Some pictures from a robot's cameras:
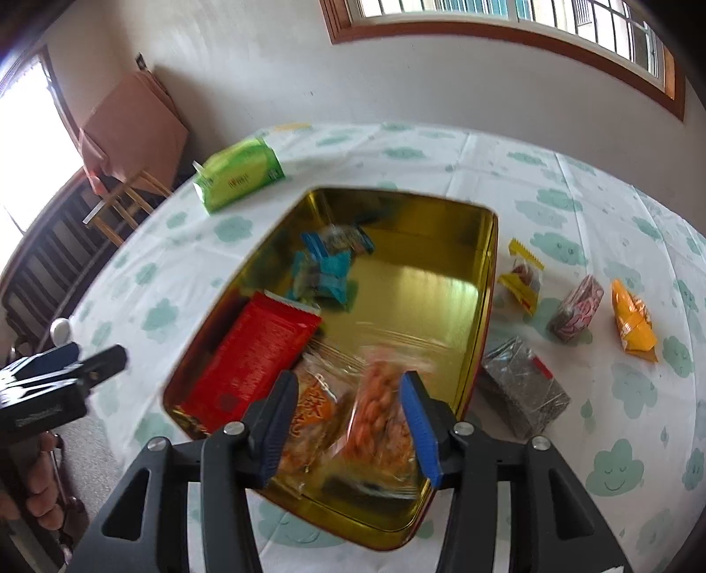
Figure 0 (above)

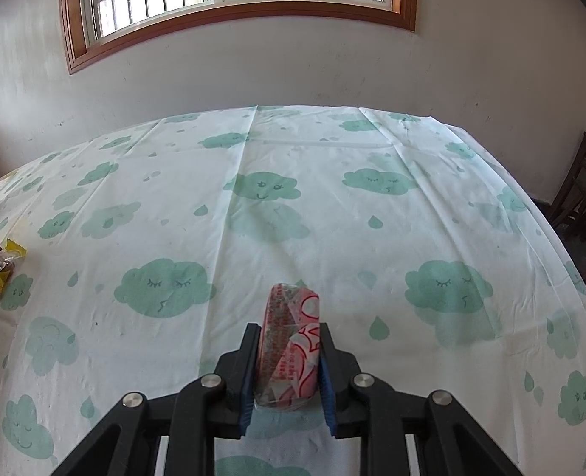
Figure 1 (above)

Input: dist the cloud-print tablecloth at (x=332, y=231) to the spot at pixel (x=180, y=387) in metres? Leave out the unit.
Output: 0.138
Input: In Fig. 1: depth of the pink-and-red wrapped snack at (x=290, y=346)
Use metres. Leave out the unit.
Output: 0.090
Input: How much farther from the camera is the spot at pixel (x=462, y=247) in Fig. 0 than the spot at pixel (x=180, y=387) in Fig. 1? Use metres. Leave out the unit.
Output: 0.126
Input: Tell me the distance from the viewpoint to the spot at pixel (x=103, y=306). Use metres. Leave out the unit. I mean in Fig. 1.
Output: 0.135
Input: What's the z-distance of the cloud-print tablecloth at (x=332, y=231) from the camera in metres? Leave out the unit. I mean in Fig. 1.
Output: 0.183
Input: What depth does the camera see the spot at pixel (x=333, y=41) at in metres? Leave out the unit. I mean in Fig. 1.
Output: 0.794
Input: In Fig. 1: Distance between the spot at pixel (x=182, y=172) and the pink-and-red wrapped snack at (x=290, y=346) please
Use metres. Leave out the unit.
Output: 0.224
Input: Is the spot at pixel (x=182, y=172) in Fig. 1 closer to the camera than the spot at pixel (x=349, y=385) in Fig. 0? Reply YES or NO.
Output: NO.
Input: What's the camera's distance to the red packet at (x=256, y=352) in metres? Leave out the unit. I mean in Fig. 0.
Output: 0.174
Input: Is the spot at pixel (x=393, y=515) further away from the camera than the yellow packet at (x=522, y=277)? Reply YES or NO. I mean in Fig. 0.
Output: NO.
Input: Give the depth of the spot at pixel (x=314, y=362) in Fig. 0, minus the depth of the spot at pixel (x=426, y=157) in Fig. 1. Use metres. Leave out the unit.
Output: -0.105
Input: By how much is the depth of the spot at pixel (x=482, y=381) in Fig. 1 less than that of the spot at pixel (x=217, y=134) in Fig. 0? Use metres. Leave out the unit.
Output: 1.448
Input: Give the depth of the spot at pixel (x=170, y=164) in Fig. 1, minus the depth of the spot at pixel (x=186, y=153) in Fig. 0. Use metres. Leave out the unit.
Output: -1.606
